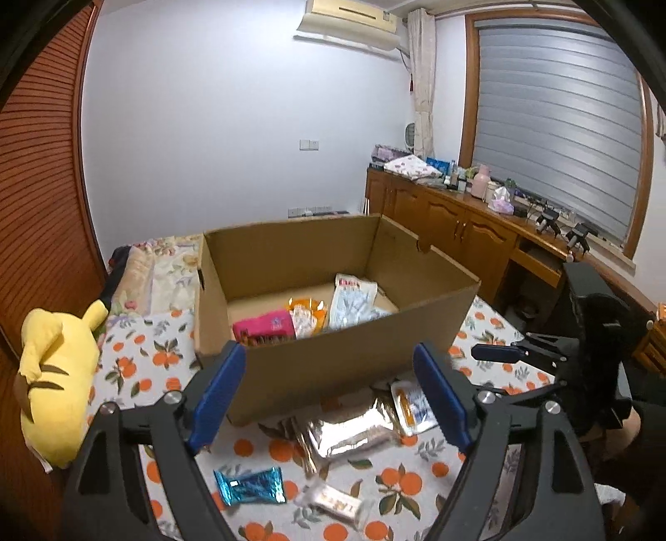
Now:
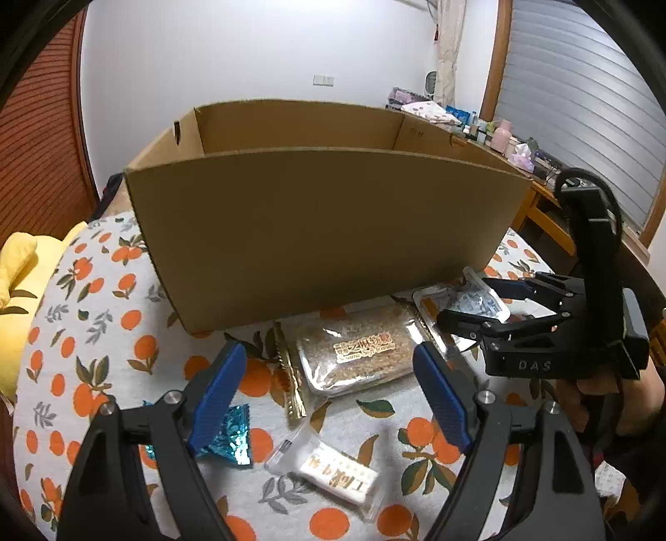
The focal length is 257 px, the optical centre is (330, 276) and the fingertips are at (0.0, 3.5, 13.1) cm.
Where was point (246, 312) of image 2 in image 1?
[271, 405]
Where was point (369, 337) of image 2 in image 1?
[353, 421]
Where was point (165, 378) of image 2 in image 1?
[222, 456]
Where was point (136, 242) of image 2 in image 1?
[171, 348]
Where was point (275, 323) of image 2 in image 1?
[292, 416]
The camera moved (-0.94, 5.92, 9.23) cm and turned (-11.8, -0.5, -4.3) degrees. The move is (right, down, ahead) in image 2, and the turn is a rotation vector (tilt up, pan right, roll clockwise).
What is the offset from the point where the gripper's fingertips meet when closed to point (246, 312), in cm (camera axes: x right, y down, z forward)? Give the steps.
Same point in image 1: (271, 405)
Lens distortion: too large to triangulate
Estimated depth ≈ 16.7 cm
Right of the camera ≈ -5.7 cm
Down from the camera ≈ 2.4 cm
Offset = (right, down, depth) − fingertips = (-5.7, 2.4, 16.7) − (0.0, 3.5, 13.1) = (-5.7, -1.1, 3.6) cm
Between the fingers? no
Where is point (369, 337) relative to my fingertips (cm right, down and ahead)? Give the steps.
Same point in image 1: (353, 421)
Lens distortion: large, but it has little effect on this depth
Without the rotation = (353, 421) rotated by (11.8, 0.5, 4.3) degrees = (345, 359)
Disparity in x = 345 − 369 = -24 px
Pixels from centre = 345 − 330 = 15 px
Depth = (focal length × move right − pixels from centre × move ahead) / disparity = (257 × (-0.94) − 15 × 9.23) / (-24) = (-241.58 − 138.45) / (-24) = -380.03 / (-24) = 15.8 cm
Right of the camera = (x − centre x) × depth / focal length = (369 − 330) × 15.8 / 257 = 2.4 cm
Down from the camera = (y − centre y) × depth / focal length = (337 − 276) × 15.8 / 257 = 3.8 cm
Offset = (right, down, depth) − fingertips = (2.4, 3.8, 15.8) − (0.0, 3.5, 13.1) = (2.4, 0.3, 2.7) cm
Between the fingers? no
